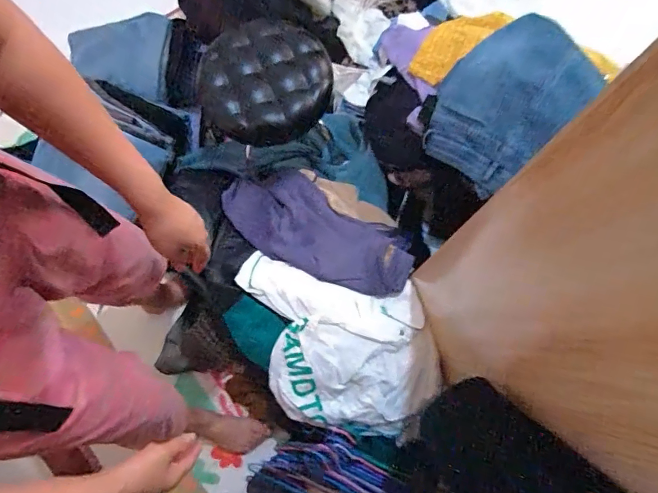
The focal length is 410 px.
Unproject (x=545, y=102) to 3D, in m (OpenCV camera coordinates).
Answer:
(0.428, -0.284, 0.800)

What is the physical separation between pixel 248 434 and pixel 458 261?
668mm

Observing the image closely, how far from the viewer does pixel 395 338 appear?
821 millimetres

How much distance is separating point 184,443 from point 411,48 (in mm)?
1026

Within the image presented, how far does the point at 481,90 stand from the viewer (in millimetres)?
882

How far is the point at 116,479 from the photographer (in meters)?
0.446

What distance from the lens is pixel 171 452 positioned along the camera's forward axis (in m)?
0.525

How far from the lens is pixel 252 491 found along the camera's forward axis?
3.376ft

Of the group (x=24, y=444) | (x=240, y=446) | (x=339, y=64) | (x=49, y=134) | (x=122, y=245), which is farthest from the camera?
(x=339, y=64)

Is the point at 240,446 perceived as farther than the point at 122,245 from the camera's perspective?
Yes

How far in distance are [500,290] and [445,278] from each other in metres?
0.114

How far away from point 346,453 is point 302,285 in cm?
36.8

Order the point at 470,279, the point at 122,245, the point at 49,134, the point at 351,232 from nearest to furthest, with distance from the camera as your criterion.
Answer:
the point at 49,134
the point at 122,245
the point at 470,279
the point at 351,232

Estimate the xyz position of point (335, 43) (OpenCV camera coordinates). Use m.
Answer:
(0.023, -0.631, 1.287)

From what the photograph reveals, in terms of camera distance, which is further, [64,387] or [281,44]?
[281,44]

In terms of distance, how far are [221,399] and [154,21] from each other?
1.032 m

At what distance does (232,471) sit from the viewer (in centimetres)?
104.0

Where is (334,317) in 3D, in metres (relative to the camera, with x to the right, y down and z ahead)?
(0.011, 0.142, 0.826)

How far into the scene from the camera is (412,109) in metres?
1.014

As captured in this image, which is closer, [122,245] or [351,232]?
[122,245]

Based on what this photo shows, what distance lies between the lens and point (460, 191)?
984 millimetres

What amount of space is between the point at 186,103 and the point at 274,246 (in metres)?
0.542

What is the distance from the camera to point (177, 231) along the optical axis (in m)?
0.495
